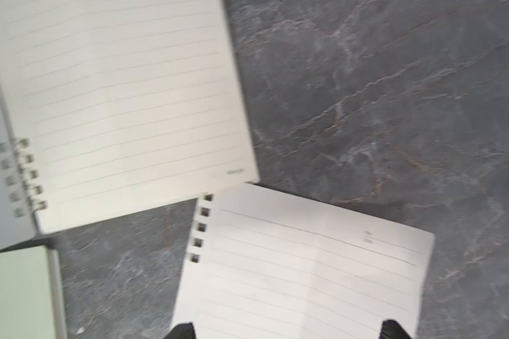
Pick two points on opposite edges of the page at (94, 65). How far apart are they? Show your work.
Physical size ≈ 16.2 cm
Edges: (2, 88), (228, 34)
Apparent size = √((228 - 2)² + (88 - 34)²) = 232 px
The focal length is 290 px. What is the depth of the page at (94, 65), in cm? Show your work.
Distance from the camera = focal length · physical size / apparent size = 290 · 16.2 / 232 = 20.2 cm
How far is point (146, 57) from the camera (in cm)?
19.5
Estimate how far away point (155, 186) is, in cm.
19.1
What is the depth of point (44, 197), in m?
0.194
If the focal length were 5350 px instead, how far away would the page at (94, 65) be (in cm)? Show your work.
Distance from the camera = focal length · physical size / apparent size = 5350 · 16.2 / 232 = 373.6 cm
